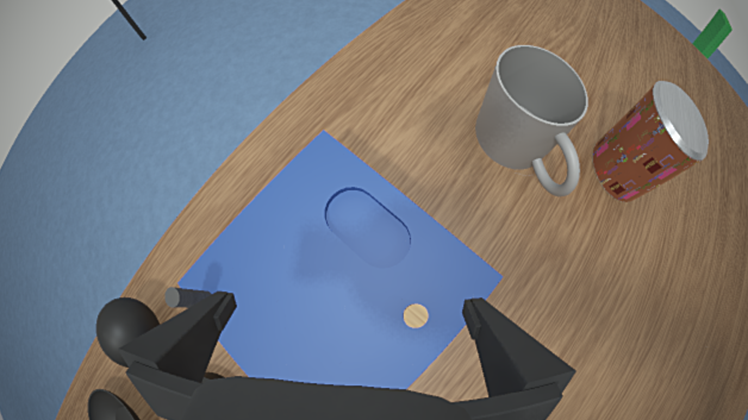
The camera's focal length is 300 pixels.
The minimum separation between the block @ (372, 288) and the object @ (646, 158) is 15.8 cm.
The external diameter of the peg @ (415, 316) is 1.4 cm.
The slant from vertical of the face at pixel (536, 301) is 90 degrees.
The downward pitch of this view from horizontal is 74 degrees.
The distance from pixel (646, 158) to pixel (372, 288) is 23.7 cm.
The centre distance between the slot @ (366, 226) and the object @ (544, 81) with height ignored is 16.5 cm.
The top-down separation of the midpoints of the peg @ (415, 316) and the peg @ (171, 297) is 14.1 cm.
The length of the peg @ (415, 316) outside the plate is 0.8 cm.
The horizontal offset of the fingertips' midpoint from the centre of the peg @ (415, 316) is 3.2 cm.
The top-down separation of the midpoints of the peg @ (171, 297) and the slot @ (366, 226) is 12.4 cm.
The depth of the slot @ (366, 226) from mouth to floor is 0.6 cm.
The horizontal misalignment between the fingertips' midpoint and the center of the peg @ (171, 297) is 10.9 cm.
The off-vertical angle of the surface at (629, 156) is 0 degrees.
